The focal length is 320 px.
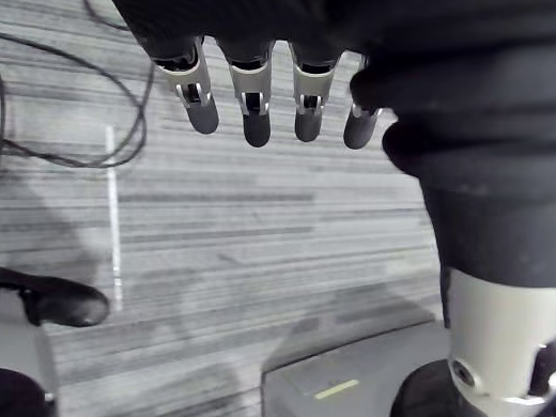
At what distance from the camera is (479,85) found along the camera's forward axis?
4.3 cm

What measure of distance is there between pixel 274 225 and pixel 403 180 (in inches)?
14.73

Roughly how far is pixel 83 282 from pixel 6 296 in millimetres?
97

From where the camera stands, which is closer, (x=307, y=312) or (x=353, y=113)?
(x=353, y=113)

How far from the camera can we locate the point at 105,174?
0.54 metres

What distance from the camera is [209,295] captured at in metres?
0.62

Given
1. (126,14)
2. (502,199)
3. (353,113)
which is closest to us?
(502,199)

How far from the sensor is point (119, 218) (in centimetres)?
55.2

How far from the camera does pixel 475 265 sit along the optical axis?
0.06 metres

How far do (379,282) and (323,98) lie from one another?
2.346 feet

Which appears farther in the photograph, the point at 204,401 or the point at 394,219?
the point at 394,219

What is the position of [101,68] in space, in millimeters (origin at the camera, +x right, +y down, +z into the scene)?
(-276, -218, 523)

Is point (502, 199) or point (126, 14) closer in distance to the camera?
point (502, 199)

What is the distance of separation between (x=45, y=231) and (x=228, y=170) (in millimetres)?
304

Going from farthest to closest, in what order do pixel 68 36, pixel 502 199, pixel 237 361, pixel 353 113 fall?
pixel 237 361, pixel 68 36, pixel 353 113, pixel 502 199

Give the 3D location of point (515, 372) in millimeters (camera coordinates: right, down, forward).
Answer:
(60, 41, 77)

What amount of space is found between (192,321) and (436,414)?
438mm

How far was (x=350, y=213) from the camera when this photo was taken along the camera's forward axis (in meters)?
0.74

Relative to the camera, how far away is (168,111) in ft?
1.87

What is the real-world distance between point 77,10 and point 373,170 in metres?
0.63

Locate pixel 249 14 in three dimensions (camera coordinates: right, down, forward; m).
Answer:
(-0.006, -0.042, 0.071)

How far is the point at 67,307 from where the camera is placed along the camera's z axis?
1.691ft

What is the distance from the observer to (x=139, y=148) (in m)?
0.56
